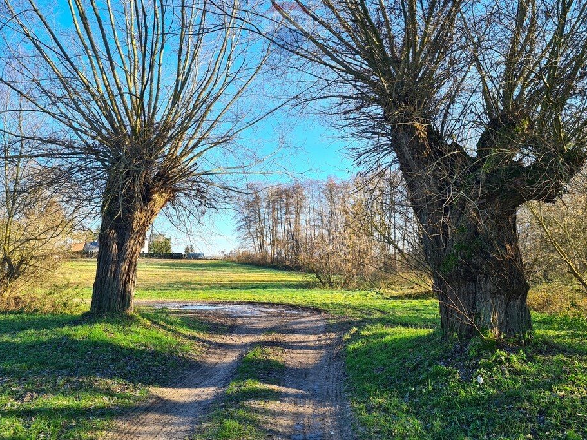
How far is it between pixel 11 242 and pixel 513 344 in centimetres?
1362

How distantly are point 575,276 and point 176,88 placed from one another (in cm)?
1058

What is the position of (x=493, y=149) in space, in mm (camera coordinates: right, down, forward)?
(2613, -925, 5311)

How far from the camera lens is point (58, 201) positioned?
8.68 meters

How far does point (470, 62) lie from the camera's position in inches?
238

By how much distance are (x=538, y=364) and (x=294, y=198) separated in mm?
38200

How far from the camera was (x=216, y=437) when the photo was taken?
4345 mm

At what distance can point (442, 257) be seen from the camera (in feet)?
20.6

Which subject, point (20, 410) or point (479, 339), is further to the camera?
point (479, 339)

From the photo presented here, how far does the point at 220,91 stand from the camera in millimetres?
10111

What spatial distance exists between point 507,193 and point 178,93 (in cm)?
747

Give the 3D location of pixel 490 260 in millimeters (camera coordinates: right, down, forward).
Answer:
(2840, 588, 5886)

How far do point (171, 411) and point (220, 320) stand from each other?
750cm

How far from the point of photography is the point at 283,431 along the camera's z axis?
4.64m

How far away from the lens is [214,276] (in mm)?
36756

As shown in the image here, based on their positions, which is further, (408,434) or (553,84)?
(553,84)

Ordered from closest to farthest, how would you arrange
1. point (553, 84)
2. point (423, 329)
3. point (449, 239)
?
point (553, 84) < point (449, 239) < point (423, 329)

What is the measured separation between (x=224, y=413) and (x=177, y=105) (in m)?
7.32

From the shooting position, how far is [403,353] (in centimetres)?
674

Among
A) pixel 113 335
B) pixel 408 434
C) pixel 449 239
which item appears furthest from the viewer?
pixel 113 335

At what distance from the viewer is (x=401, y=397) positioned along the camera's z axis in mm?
5498

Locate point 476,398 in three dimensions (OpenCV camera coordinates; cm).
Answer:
(218, 213, 484)

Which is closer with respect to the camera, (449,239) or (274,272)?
(449,239)
